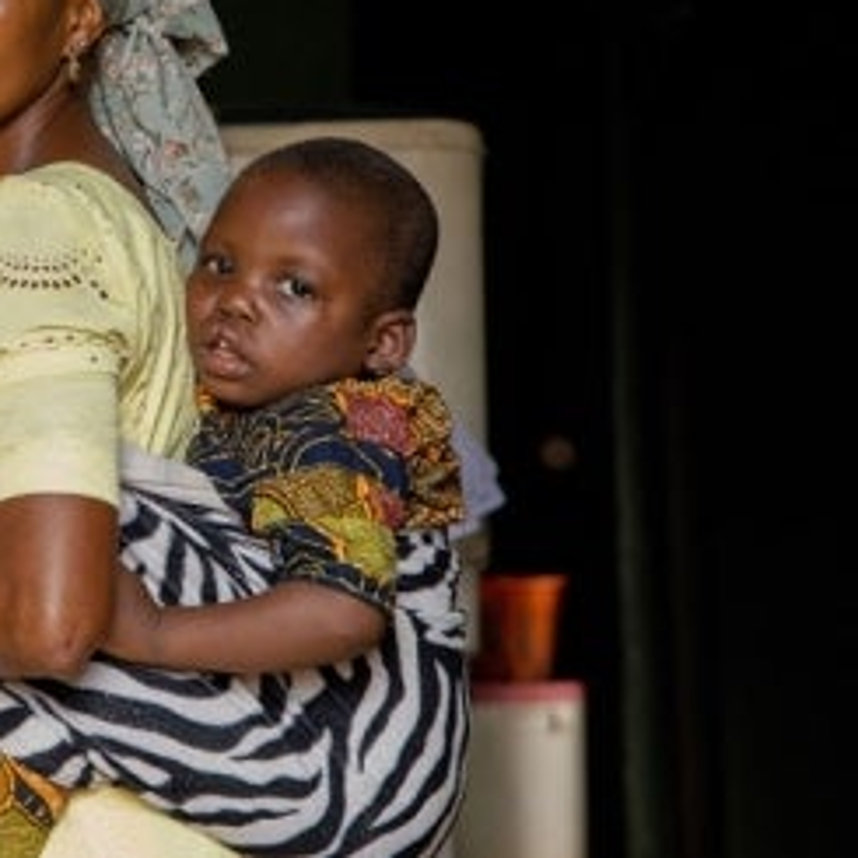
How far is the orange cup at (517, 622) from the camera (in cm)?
415.9
